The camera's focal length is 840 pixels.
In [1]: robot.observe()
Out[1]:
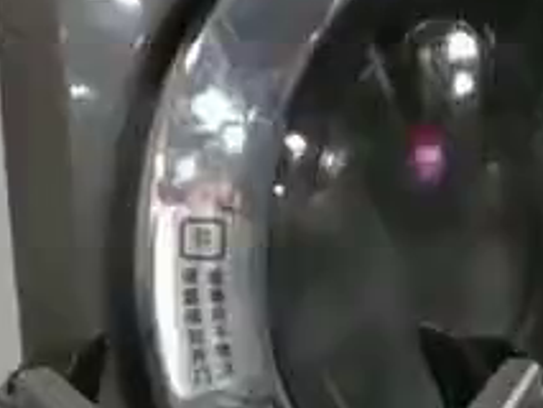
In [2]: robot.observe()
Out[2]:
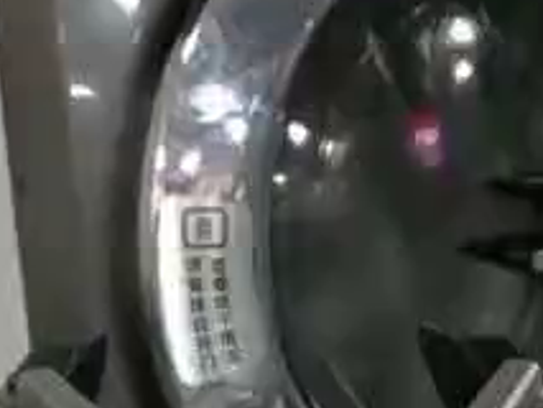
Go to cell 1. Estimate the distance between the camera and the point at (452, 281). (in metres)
It's about 0.529 m away.
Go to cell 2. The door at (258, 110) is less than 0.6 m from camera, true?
yes
